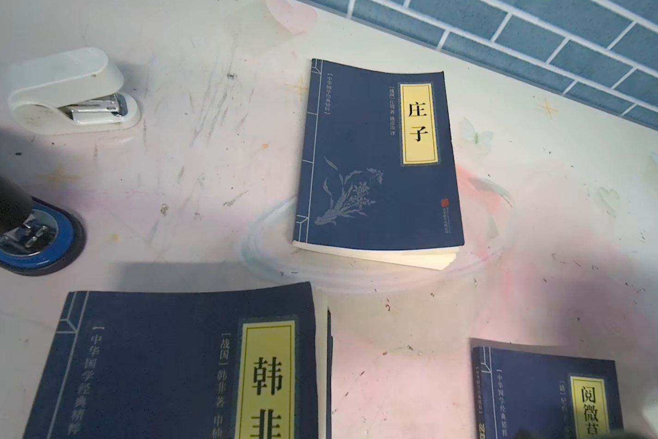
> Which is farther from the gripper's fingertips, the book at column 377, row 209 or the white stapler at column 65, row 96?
The white stapler.
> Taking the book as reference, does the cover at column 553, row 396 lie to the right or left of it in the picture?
Right.
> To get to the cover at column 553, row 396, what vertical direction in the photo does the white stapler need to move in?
Down.
